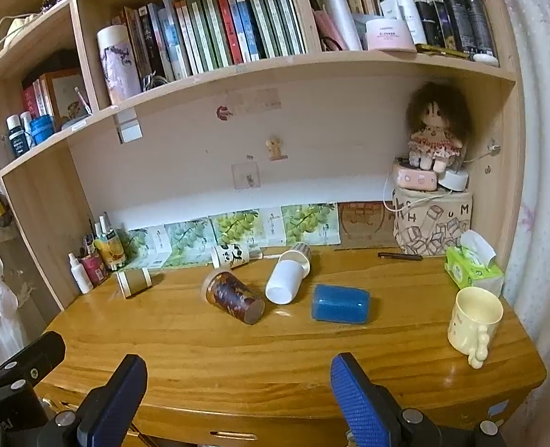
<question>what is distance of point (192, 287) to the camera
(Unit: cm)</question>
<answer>That's 67.0 centimeters.</answer>
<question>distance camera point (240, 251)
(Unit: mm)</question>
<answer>Roughly 709 millimeters.</answer>
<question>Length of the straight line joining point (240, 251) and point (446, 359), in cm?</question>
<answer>Estimated: 51.8 centimeters.</answer>
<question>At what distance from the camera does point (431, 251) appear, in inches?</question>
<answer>It's 25.2 inches away.</answer>
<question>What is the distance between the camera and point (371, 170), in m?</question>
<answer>I'd estimate 0.728 meters.</answer>
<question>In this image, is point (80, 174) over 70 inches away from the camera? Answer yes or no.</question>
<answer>No</answer>
